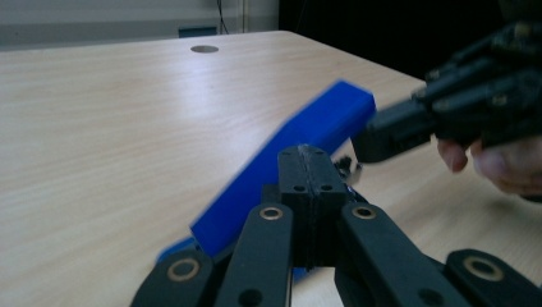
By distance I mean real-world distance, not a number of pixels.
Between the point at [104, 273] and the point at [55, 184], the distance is 93 millimetres.
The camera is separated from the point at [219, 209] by 124 millimetres.
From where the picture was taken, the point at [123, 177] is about 209 millimetres away.
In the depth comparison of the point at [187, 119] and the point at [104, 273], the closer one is the point at [104, 273].
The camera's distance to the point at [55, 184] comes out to 197 millimetres.
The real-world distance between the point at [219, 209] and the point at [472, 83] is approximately 150 millimetres.
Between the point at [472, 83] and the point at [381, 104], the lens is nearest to the point at [472, 83].
